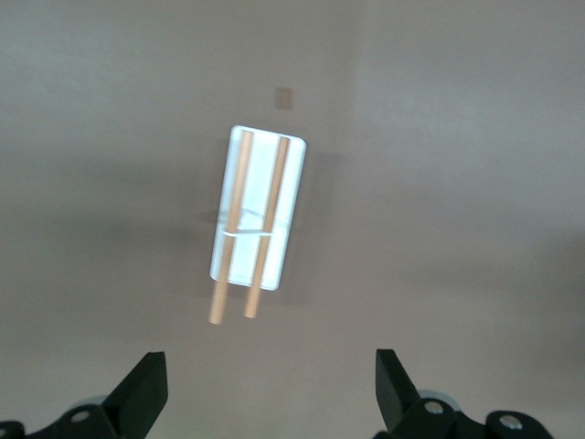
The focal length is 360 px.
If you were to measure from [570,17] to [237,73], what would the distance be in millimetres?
472

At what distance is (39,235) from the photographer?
1.781 feet

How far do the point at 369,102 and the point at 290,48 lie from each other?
0.14 metres

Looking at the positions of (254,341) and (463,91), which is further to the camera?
(254,341)

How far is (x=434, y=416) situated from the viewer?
3.91 inches

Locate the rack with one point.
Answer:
[257, 219]

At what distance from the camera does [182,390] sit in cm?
61.6

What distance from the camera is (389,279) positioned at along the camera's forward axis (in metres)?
0.58

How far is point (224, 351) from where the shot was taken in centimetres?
60.1

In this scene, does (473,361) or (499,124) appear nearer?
(499,124)

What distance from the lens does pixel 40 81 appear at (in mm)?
492

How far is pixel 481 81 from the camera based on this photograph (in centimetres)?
50.9

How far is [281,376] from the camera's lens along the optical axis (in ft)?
2.02

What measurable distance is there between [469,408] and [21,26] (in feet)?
3.05

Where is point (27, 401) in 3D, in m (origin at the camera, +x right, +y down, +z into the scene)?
(-0.464, 0.308, 0.611)

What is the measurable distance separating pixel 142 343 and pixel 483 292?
57.8 centimetres

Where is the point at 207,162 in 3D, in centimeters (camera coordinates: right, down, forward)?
(-13.1, -9.0, 52.4)

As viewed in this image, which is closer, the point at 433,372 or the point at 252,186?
the point at 252,186
